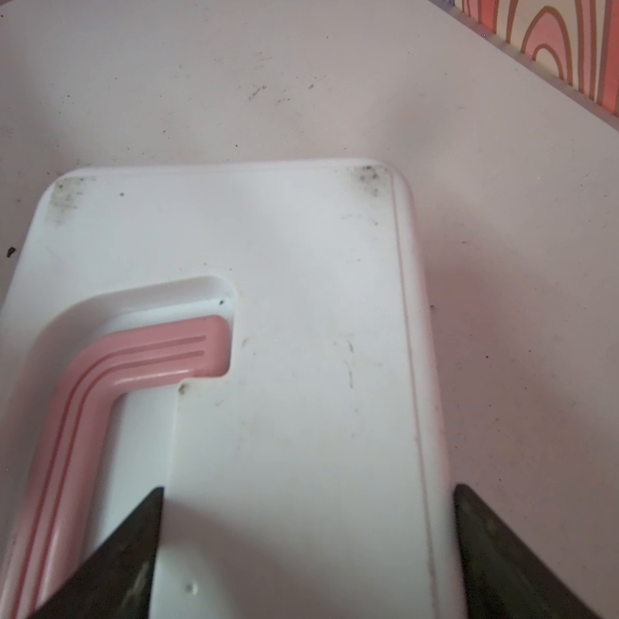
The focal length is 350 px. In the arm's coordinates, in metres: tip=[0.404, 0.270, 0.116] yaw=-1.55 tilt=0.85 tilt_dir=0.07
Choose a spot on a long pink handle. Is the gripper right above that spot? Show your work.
Long pink handle: pixel (146, 357)
Where the gripper would land: (300, 506)
Gap right in the picture ≈ -0.044 m
Gap up in the picture ≈ 0.038 m
Picture right, in the arm's axes = (cos(yaw), sin(yaw)) = (cos(-1.55), sin(-1.55)) = (0.021, -1.000)
Picture up, in the arm's axes = (-sin(yaw), cos(yaw)) = (1.000, 0.021)
Move = gap right · picture right + gap up · picture up = -0.044 · (0.021, -1.000) + 0.038 · (1.000, 0.021) = (0.037, 0.045) m
Goal = tip + move = (0.404, 0.270) + (0.037, 0.045) = (0.441, 0.315) m
Length of the move = √(0.037² + 0.045²) = 0.058 m
Lined up (within 0.02 m)? 0.058 ≥ 0.02, so no
